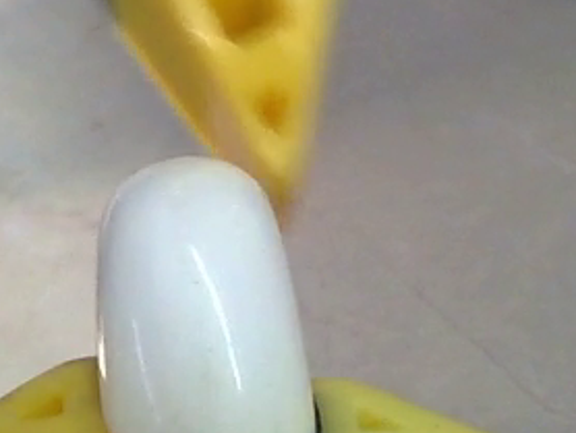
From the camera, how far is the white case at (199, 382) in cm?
About 7.2 centimetres.
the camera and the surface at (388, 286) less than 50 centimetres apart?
Yes
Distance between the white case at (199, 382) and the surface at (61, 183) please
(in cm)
approx 32.7 centimetres
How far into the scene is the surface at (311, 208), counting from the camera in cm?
Looks like 35.1 centimetres.
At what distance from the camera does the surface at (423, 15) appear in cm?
Around 37.8 centimetres.
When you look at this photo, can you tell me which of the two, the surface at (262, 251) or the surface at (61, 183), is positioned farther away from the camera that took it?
The surface at (61, 183), I'd say.
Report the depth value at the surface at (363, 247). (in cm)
Around 34.0 centimetres.
